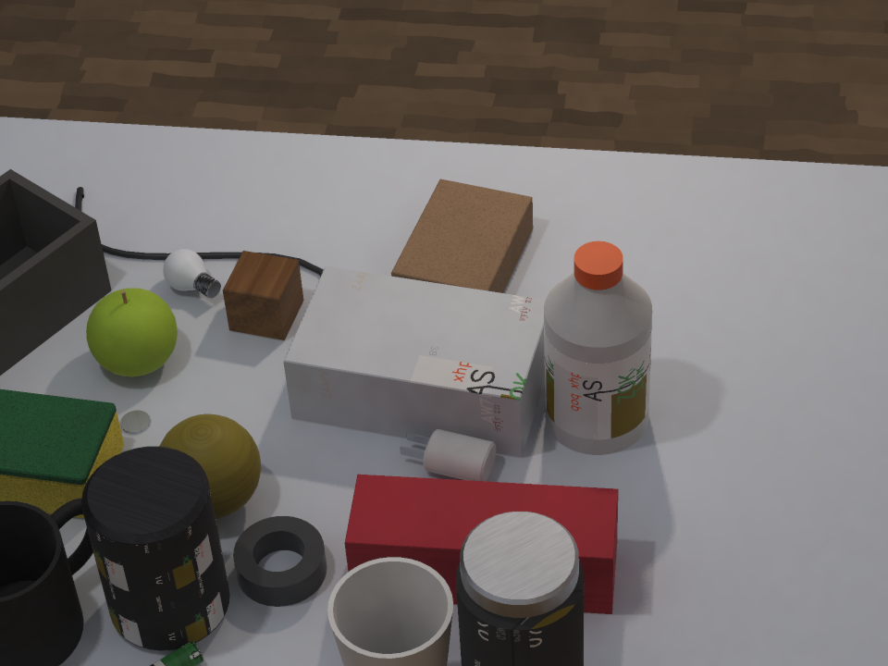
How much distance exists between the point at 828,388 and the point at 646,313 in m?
0.166

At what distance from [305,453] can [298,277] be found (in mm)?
141

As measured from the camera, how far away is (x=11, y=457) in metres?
1.323

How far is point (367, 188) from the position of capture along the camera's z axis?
155.0cm

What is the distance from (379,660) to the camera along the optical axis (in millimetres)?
1135

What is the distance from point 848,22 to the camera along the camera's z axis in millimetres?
2791

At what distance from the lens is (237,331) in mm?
1449

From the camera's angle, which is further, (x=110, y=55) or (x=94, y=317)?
(x=110, y=55)

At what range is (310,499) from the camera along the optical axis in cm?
134.1

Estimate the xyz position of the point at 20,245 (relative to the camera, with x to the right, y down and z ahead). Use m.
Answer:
(-0.306, -0.063, 1.512)

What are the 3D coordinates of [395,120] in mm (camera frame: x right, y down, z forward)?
(-63, -273, 2690)

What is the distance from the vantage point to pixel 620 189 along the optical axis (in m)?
1.537

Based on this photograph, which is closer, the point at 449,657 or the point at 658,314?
the point at 449,657

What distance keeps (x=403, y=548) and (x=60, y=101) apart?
1640mm

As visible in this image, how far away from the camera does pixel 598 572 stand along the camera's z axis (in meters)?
1.237

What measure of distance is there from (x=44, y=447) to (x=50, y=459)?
11 mm

